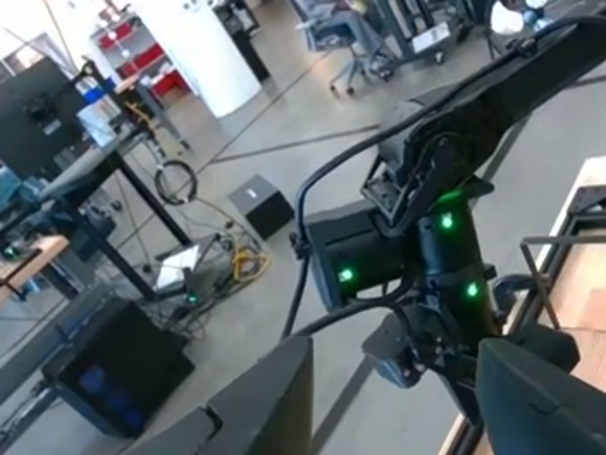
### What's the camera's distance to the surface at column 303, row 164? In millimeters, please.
4001 millimeters

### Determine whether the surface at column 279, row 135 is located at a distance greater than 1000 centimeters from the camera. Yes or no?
no

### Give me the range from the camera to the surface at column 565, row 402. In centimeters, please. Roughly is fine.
7 centimeters

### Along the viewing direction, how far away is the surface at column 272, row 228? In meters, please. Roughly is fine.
3.53 meters

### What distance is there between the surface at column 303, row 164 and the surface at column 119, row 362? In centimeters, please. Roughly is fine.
198 centimeters

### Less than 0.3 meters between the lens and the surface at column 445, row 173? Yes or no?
no

